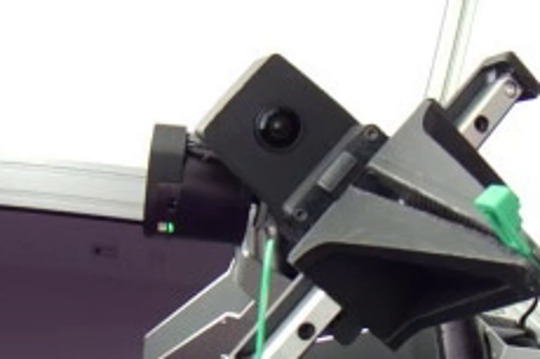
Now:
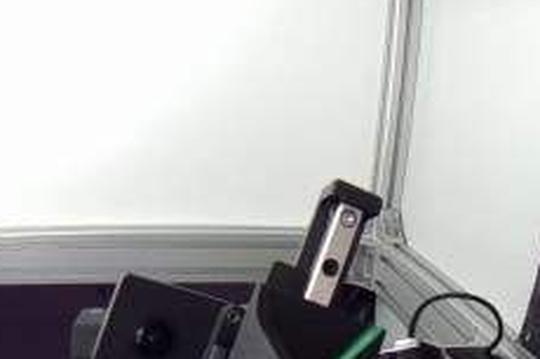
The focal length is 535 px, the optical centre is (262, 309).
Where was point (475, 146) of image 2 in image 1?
[520, 129]
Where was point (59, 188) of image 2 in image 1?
[92, 116]
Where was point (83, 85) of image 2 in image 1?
[133, 16]
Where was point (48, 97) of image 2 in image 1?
[95, 22]
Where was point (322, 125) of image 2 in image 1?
[366, 92]
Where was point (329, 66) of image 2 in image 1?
[381, 36]
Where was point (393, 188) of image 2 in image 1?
hidden
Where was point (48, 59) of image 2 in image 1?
out of view
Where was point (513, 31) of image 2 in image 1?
out of view
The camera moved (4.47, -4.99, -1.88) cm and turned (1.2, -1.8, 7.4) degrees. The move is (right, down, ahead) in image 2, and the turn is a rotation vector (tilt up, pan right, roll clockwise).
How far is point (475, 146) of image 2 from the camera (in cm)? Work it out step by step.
Same point in image 1: (520, 129)
Lens distortion: too large to triangulate
Estimated depth ≈ 56.7 cm
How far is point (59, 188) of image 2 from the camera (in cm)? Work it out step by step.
Same point in image 1: (92, 116)
Lens distortion: too large to triangulate
Estimated depth ≈ 72.4 cm
